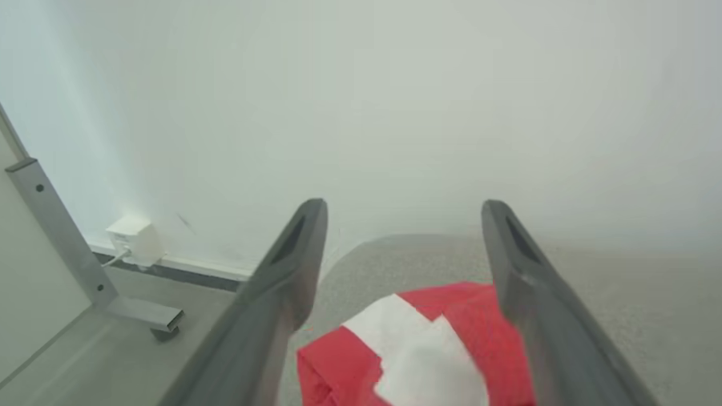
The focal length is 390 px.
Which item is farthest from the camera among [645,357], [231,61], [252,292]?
[231,61]

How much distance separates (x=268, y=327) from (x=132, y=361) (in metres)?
0.825

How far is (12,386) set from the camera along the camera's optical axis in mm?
681

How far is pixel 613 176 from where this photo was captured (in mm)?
445

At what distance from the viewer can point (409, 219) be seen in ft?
1.925

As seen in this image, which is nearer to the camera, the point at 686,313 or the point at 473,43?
the point at 686,313

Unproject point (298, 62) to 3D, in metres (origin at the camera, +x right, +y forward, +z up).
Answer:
(-0.084, 0.531, 0.191)

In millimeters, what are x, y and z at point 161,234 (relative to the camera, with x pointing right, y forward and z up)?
(-421, 850, -66)

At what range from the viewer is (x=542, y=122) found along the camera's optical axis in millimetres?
448

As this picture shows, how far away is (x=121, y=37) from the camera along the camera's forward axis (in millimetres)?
620

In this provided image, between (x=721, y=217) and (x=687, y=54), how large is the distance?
202mm

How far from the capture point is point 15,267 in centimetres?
64.2

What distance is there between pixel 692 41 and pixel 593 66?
0.093 m

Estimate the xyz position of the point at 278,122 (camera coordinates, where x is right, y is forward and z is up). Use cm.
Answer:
(-12.3, 59.1, 12.1)

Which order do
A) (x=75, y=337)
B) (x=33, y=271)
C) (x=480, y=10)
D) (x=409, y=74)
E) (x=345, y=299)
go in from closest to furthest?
(x=345, y=299)
(x=480, y=10)
(x=409, y=74)
(x=33, y=271)
(x=75, y=337)

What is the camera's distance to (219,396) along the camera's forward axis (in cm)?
6.2

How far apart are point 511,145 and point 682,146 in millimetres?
186

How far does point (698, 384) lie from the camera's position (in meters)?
0.219

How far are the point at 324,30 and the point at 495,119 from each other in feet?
0.802

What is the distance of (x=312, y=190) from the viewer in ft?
2.069

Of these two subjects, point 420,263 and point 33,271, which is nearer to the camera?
point 420,263

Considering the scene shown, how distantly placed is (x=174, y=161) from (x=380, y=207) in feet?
1.286

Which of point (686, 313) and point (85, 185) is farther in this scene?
point (85, 185)
